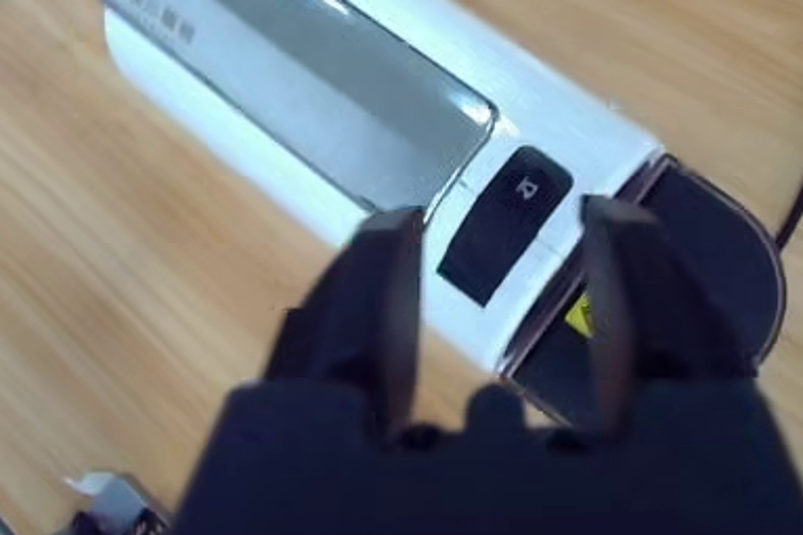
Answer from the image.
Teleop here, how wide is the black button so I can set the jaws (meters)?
0.020
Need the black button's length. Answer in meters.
0.047
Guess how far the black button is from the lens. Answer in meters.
0.183
